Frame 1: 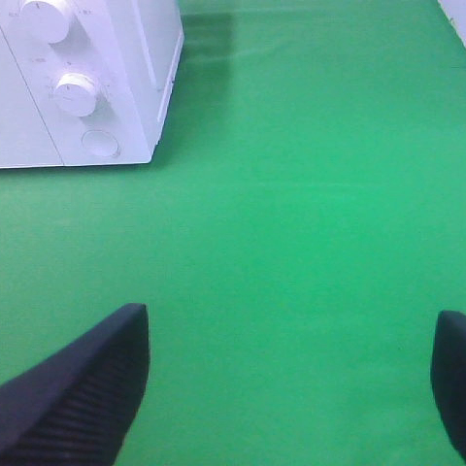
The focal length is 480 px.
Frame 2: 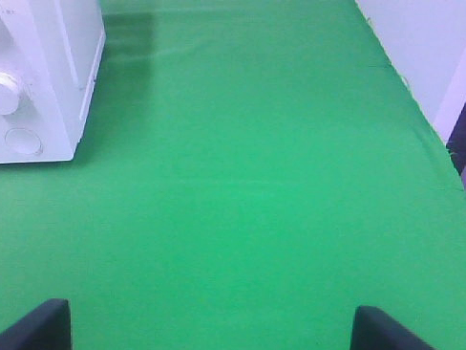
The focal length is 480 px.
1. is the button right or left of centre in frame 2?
Left.
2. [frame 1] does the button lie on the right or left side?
Left.
